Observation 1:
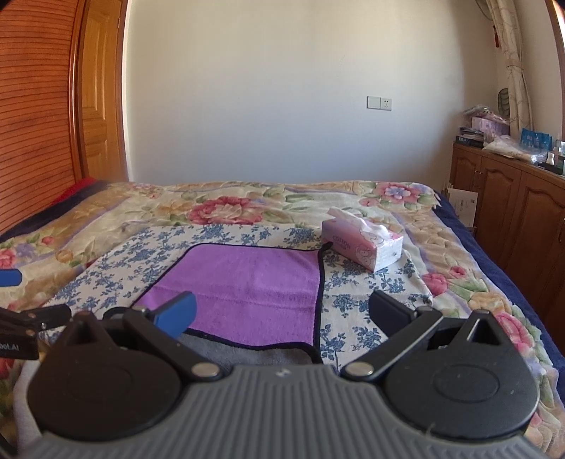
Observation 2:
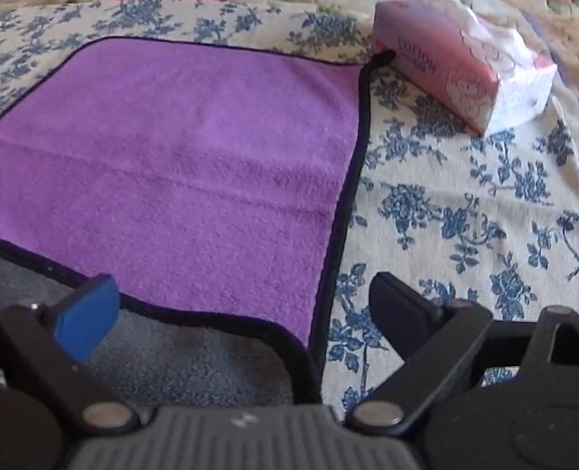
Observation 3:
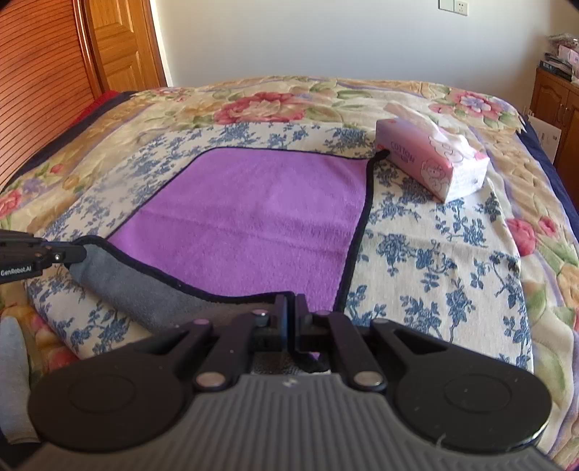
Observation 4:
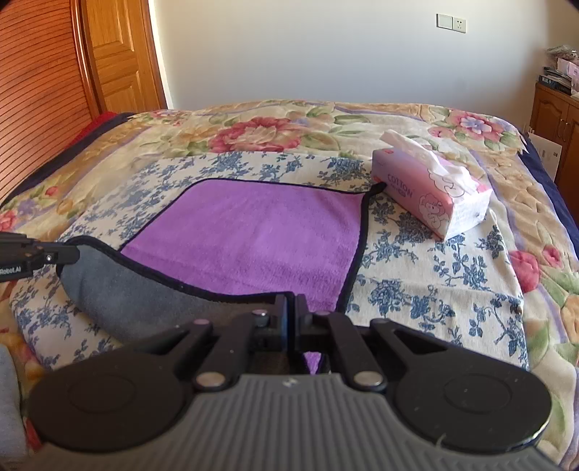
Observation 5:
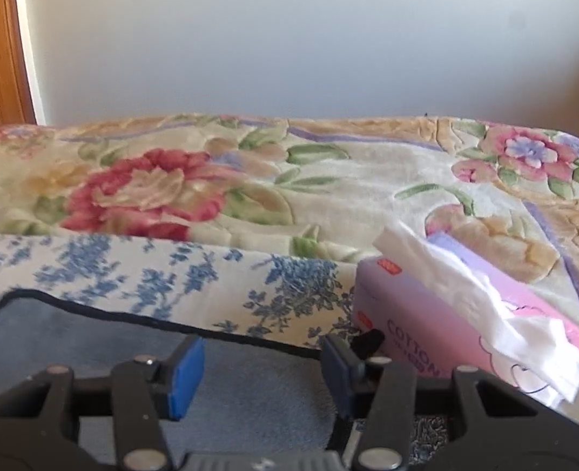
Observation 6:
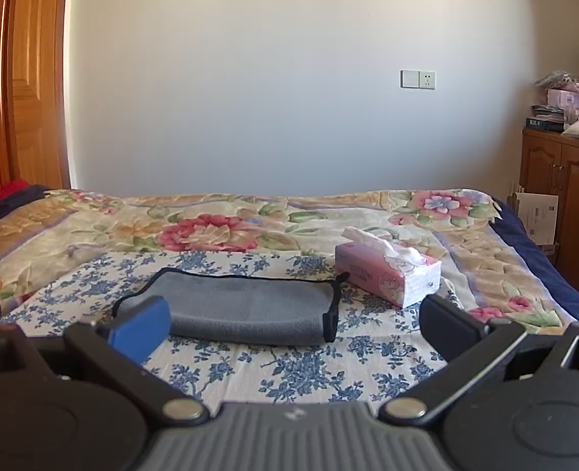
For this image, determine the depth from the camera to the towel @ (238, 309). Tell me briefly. Somewhere near 0.52 meters.
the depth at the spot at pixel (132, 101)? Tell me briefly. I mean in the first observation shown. About 1.68 meters.
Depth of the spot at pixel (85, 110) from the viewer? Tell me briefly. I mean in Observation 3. Approximately 0.72 meters.
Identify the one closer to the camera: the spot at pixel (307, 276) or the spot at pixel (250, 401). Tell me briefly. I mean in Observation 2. The spot at pixel (250, 401) is closer to the camera.
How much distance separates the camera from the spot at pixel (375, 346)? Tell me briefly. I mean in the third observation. Somewhere near 0.08 meters.
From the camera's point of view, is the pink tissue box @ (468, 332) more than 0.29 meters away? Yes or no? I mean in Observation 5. No
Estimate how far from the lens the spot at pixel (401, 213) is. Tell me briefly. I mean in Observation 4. The camera is 0.33 meters from the spot at pixel (401, 213).
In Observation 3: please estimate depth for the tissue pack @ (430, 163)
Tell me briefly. Maybe 0.29 meters.
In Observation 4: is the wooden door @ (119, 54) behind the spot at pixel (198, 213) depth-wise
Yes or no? Yes
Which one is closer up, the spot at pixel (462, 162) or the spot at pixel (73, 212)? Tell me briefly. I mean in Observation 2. I'd say the spot at pixel (73, 212).
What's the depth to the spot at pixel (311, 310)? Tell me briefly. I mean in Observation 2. Maybe 0.23 meters.
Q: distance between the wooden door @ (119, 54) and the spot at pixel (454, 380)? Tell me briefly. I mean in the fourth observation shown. Approximately 2.04 meters.
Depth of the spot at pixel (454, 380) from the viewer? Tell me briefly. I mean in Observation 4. Looks like 0.05 meters.
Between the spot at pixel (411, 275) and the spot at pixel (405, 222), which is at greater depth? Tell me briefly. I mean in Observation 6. My answer is the spot at pixel (405, 222).
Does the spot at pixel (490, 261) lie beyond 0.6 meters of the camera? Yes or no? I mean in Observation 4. No
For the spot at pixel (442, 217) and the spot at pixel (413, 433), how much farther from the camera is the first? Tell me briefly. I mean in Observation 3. Around 0.24 meters deeper.
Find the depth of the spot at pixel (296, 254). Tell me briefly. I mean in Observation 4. 0.28 meters.
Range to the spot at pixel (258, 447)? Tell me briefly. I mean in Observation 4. I'd say 0.04 meters.
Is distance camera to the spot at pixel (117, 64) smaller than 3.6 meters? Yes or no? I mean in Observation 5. Yes
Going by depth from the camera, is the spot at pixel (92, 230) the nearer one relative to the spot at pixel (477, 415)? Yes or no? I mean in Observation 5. No
